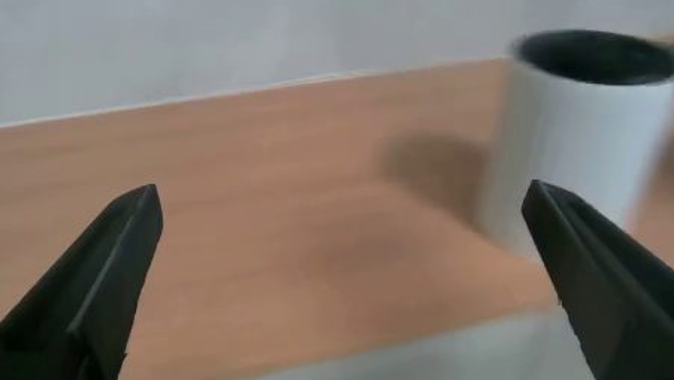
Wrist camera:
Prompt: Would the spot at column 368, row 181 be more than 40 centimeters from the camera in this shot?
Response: yep

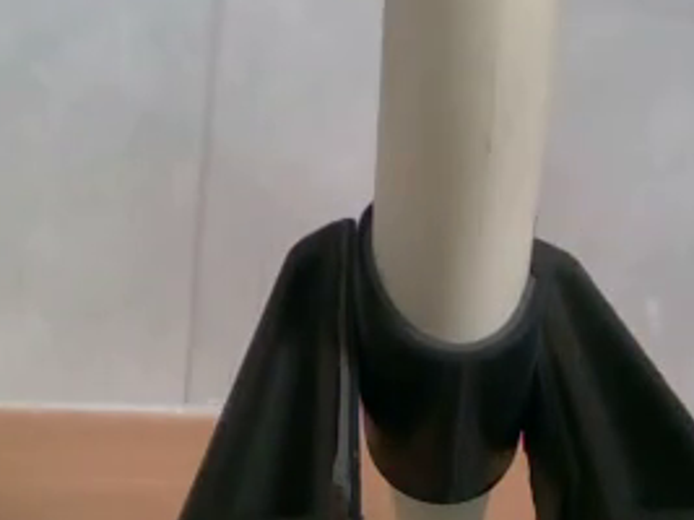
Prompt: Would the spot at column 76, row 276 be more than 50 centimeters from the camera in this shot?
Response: yep

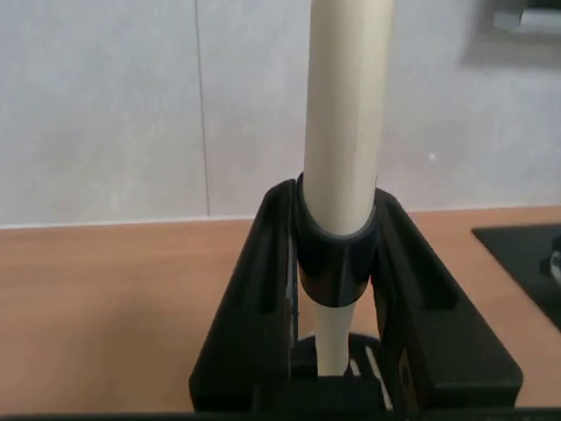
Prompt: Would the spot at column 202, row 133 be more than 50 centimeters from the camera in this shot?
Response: yep

